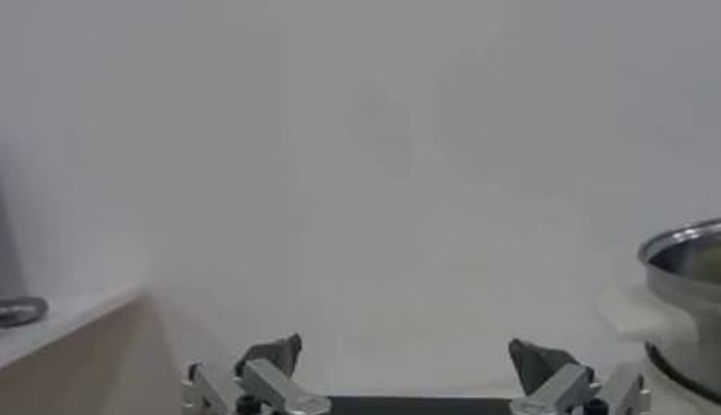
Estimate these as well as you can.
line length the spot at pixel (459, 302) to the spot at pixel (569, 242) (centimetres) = 16.5
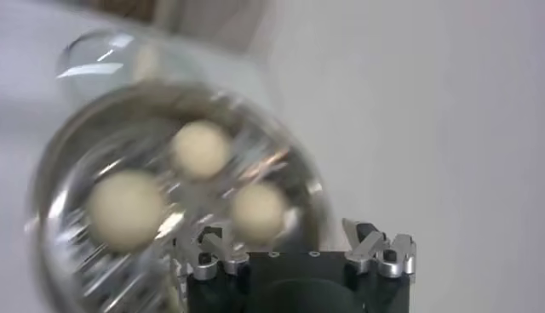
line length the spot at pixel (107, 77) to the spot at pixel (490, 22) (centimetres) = 67.6
